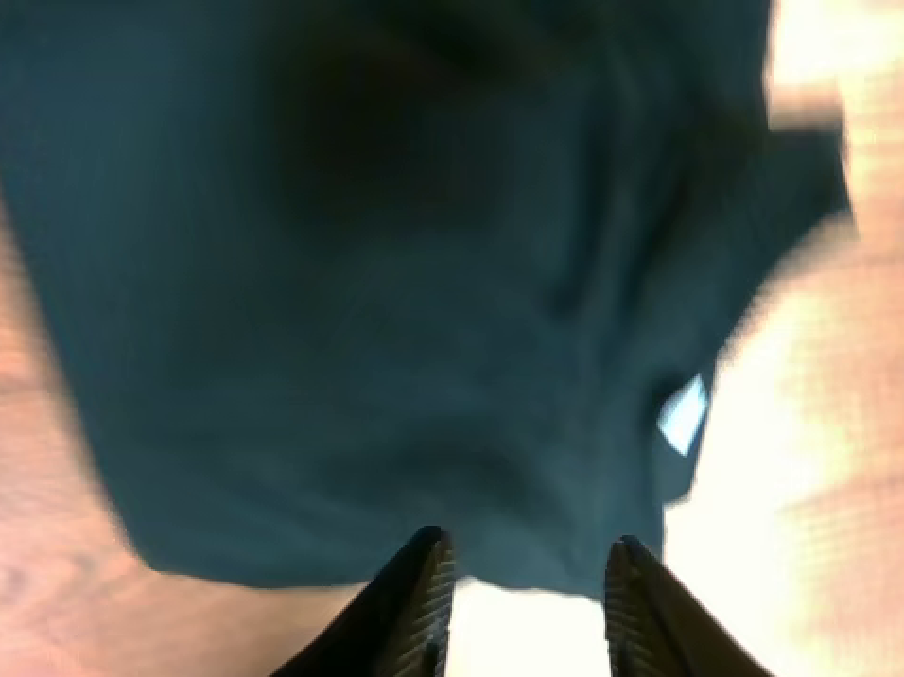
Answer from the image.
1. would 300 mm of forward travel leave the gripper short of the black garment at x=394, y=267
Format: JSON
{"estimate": false}
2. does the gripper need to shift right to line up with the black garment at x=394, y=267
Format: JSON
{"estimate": false}
